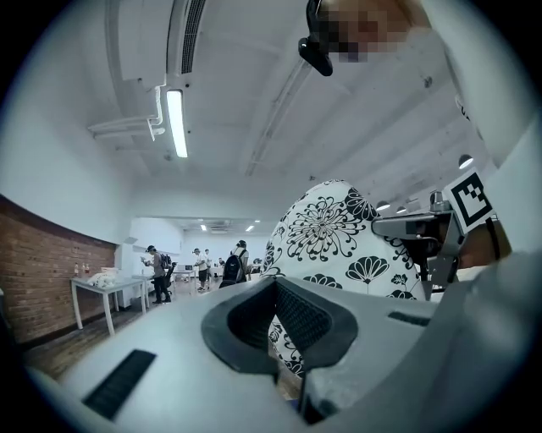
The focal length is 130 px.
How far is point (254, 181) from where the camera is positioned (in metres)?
3.397

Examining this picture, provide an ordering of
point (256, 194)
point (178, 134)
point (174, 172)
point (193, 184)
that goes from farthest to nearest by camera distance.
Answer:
point (256, 194), point (193, 184), point (174, 172), point (178, 134)

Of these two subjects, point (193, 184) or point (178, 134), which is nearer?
point (178, 134)

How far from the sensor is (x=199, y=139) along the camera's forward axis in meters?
2.100

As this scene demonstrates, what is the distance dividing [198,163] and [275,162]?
5.993 feet

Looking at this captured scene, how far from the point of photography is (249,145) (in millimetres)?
2392

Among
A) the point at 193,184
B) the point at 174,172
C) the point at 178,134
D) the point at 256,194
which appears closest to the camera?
the point at 178,134

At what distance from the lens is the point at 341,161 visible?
2.893 metres

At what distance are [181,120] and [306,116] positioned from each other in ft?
6.825

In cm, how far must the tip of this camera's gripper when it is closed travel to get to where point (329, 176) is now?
385.1

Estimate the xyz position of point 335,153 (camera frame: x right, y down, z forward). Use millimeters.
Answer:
(1539, -1492, 2704)

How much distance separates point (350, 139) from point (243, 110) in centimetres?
230.3

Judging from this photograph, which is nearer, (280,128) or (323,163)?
(280,128)

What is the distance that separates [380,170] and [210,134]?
14.815 ft

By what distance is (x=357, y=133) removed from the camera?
217.2 cm

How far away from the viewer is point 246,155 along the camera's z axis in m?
2.596

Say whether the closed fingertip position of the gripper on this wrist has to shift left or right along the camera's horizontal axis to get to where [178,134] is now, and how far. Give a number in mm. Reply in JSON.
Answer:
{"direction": "left", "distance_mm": 1447}

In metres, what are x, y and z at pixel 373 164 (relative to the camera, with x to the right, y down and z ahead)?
(2.860, -1.429, 2.872)

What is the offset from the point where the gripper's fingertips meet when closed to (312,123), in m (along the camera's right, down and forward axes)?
(0.785, -1.839, 1.972)

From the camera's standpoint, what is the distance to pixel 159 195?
2690 millimetres

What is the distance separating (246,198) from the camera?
394.3 cm

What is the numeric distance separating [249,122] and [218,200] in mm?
2284

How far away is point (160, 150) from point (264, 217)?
10.709ft

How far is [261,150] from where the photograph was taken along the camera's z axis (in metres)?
2.498

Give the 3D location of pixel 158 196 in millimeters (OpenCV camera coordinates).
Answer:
(-2952, -490, 2678)

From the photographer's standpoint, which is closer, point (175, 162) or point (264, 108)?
point (264, 108)
